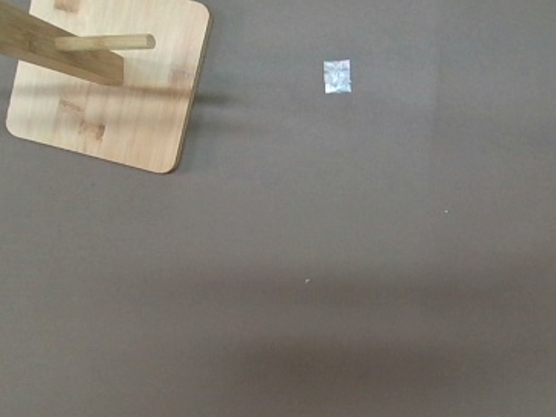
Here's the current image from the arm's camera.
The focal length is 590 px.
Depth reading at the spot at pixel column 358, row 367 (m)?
0.562

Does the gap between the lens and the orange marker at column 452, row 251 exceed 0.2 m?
not found

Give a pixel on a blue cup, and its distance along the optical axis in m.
no blue cup visible

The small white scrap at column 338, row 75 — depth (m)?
0.545

